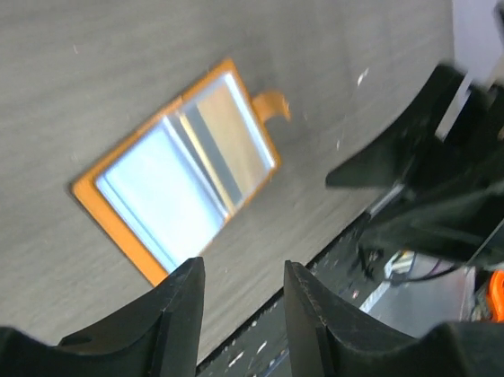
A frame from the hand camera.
Estimate how much forward motion is left before the fingertips draw level with the card holder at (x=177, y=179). Answer in inches.

4.6 in

My fingers vs the card holder: how far apart, left to right in inches?

left by 1.9 in

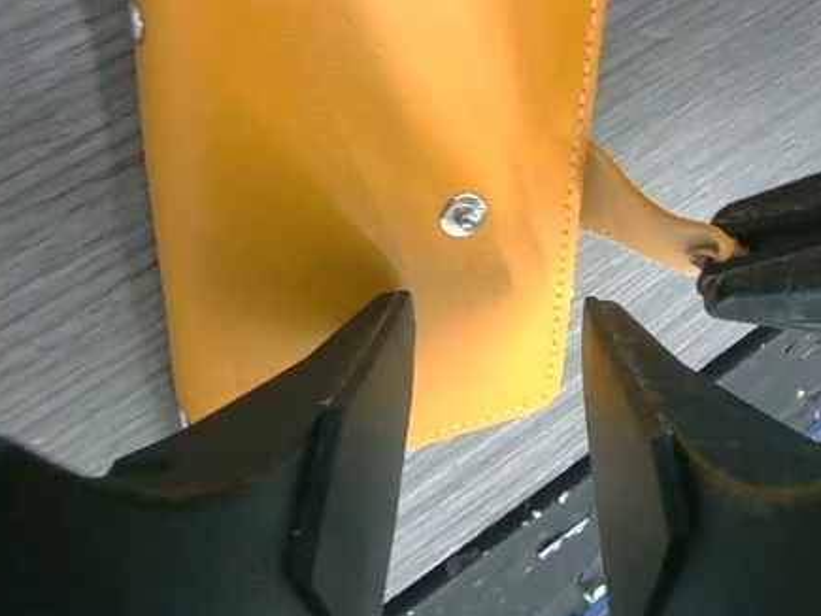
Estimate how much forward motion is left before the fingertips draw level with the metal snap stud. Answer in inches.

0.4 in

My fingers vs the card holder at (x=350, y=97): how far apart, left to right in inches?

left by 0.8 in

